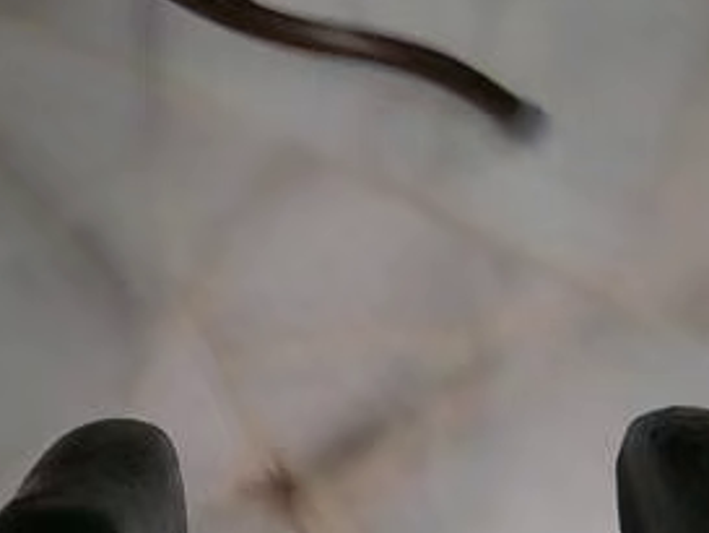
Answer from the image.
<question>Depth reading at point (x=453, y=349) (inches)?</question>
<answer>about 27.4 inches</answer>
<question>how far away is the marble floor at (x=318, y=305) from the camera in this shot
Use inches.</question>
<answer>about 28.0 inches</answer>
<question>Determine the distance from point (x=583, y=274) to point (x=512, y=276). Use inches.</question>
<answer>about 2.0 inches</answer>
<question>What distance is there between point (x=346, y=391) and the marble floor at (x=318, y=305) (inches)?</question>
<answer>about 2.6 inches</answer>
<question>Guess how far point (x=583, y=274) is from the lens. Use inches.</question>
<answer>about 28.9 inches</answer>
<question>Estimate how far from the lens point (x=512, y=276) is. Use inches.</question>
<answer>about 28.6 inches</answer>
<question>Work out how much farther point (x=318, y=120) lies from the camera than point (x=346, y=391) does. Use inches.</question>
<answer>about 4.1 inches</answer>
